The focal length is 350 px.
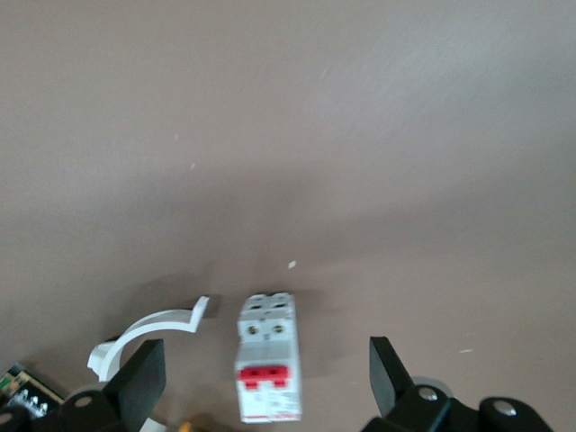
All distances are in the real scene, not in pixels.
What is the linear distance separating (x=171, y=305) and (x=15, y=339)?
13.7 cm

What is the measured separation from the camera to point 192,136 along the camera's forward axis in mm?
249

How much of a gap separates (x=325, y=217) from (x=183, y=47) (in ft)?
0.507

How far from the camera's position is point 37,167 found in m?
0.256

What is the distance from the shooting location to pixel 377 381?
13.4 cm

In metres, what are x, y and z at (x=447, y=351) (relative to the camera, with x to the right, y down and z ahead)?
(0.128, 0.108, 0.280)

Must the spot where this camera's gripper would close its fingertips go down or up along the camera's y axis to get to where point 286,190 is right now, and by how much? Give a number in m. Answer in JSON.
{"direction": "up", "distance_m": 0.080}

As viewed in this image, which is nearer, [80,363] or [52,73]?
[52,73]

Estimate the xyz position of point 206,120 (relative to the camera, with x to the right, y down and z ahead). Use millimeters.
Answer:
(-59, -69, 246)

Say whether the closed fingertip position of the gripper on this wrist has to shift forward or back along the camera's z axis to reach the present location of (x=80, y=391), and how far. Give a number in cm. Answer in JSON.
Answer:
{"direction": "back", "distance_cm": 5.8}

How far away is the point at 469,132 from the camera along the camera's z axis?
0.244 metres

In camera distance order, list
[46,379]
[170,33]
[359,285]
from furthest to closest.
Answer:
1. [46,379]
2. [359,285]
3. [170,33]

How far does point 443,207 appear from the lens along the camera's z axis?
0.838ft

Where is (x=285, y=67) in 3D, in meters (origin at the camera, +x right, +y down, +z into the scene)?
(-0.003, -0.102, 0.238)

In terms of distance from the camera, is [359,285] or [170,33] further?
[359,285]

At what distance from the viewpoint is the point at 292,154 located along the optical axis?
250mm

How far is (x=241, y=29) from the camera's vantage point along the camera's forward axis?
0.233m

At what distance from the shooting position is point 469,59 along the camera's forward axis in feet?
0.768

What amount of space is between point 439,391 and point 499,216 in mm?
195

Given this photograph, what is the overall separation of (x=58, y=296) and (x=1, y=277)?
4.7 centimetres

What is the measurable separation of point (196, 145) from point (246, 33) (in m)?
0.083

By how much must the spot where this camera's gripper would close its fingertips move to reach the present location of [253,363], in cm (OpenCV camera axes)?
(-1.2, 3.1, 5.2)

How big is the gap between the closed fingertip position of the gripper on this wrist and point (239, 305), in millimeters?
116

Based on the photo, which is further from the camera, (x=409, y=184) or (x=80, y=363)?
(x=80, y=363)

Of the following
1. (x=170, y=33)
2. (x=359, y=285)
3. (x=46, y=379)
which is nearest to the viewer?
(x=170, y=33)

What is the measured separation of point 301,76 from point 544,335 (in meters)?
0.275

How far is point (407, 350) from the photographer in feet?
0.920
